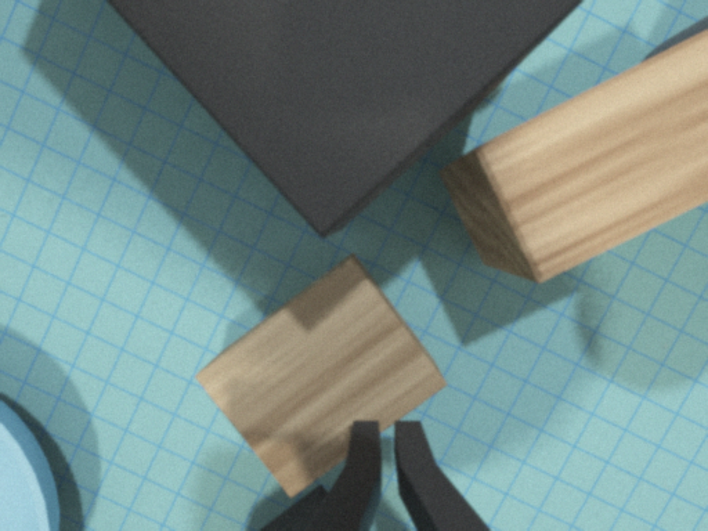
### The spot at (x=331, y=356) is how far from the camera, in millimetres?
149 millimetres.

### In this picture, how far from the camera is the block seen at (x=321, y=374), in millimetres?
149 millimetres.

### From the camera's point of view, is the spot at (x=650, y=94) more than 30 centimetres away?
No.

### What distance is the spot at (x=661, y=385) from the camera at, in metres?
0.179 metres.

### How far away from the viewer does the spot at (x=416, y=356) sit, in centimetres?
14.9 centimetres.

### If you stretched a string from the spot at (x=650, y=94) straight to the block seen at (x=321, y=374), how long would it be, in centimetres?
11.2 centimetres.

